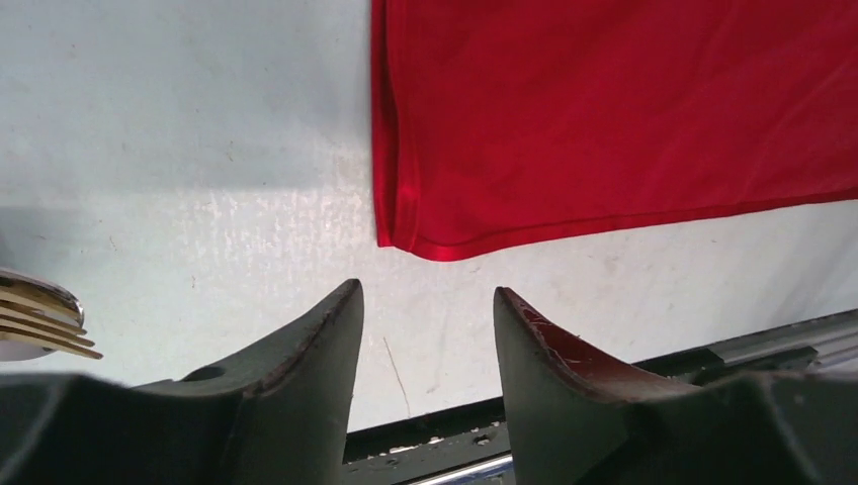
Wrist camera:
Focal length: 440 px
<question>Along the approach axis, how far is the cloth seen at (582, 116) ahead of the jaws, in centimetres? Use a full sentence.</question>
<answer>The along-axis distance from the fingertips to the cloth seen at (582, 116) works out to 9.6 cm.</answer>
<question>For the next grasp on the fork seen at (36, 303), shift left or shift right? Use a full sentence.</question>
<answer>The fork seen at (36, 303) is positioned to the gripper's left.</answer>
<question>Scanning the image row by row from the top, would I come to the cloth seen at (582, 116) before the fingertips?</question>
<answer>Yes.</answer>
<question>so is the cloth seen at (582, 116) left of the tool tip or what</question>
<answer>no</answer>
